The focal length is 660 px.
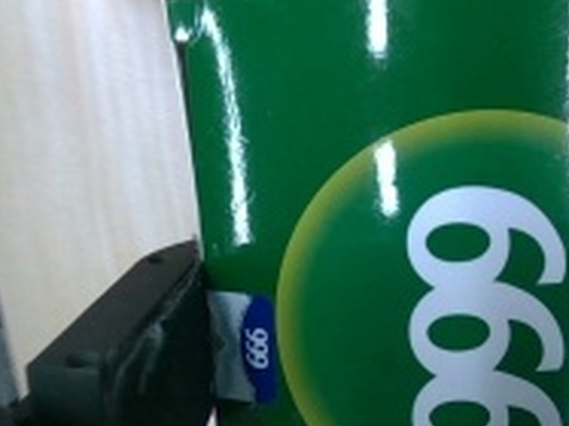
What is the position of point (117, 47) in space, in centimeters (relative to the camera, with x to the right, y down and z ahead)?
(-6.0, -6.1, 26.0)

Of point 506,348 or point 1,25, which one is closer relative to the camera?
point 506,348

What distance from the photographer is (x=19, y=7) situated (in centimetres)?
26.2

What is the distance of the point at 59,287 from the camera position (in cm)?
27.9

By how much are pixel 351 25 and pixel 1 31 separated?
0.720 ft

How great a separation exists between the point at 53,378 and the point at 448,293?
45mm

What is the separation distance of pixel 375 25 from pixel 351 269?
3.0cm

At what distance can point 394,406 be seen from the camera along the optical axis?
0.278ft

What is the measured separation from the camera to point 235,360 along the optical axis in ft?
0.297

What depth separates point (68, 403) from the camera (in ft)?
0.228

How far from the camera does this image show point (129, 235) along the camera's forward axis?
0.273 meters

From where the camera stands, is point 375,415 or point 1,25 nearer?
point 375,415

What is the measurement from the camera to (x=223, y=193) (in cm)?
8.6

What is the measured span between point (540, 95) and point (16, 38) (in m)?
0.232

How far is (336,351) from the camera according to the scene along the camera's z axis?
8.5 cm

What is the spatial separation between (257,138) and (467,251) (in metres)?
0.029

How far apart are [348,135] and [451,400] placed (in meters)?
0.036

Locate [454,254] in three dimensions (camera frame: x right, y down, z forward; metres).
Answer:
(0.021, 0.005, 0.080)

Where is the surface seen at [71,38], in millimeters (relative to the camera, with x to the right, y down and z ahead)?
(-76, -64, 262)

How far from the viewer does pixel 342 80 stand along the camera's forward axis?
0.261ft

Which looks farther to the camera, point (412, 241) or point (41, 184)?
point (41, 184)
